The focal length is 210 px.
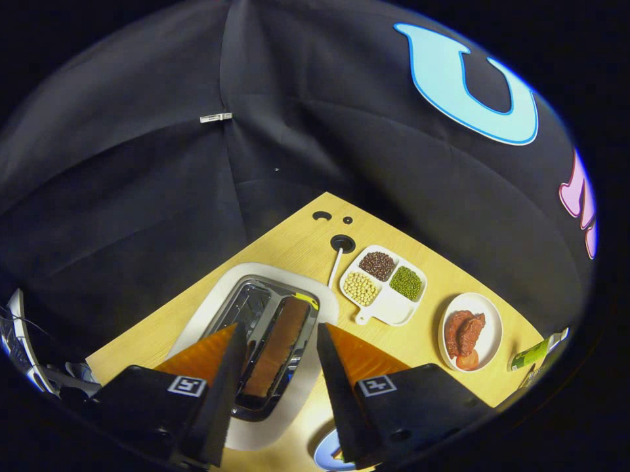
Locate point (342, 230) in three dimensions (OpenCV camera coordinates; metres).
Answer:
(0.065, -0.015, 0.506)

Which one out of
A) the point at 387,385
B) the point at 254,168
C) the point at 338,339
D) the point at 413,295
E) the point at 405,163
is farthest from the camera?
the point at 254,168

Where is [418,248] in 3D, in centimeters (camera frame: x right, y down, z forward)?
(25.7, 3.3, 49.0)

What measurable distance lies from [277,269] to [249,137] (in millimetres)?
606

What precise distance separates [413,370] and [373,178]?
20.81 inches

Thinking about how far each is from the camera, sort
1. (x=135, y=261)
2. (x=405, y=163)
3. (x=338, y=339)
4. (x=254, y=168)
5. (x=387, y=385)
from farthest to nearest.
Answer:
(x=254, y=168) → (x=135, y=261) → (x=405, y=163) → (x=338, y=339) → (x=387, y=385)

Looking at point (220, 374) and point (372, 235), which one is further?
point (372, 235)

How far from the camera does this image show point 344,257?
1.425ft

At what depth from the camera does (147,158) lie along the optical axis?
0.415 metres

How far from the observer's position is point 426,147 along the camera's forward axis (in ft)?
1.272

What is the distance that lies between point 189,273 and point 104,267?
13.58 inches

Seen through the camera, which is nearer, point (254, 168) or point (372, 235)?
point (372, 235)

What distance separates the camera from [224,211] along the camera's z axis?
2.427 feet

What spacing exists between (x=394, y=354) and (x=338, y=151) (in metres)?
0.550

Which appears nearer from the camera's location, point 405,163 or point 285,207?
point 405,163

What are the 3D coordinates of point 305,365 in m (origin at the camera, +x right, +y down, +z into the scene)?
(-0.004, 0.115, 0.138)

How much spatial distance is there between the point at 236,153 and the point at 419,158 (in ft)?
1.864

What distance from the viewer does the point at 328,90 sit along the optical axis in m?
0.407

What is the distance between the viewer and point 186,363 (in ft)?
0.246

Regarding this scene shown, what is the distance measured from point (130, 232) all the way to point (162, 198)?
0.519 ft

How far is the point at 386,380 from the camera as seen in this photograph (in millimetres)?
66

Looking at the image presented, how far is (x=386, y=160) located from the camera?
0.469 metres

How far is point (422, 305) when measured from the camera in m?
0.372
